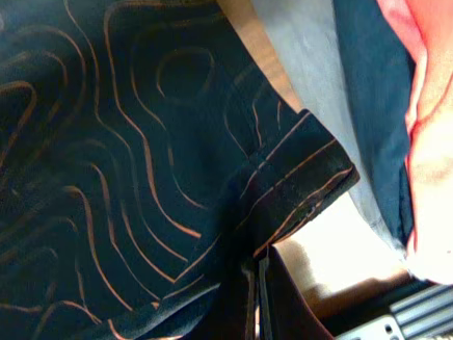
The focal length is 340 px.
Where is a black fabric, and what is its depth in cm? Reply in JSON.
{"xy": [378, 64], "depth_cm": 20.6}
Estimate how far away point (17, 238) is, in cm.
26.6
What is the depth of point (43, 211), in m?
0.262
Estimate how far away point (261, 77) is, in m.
0.242
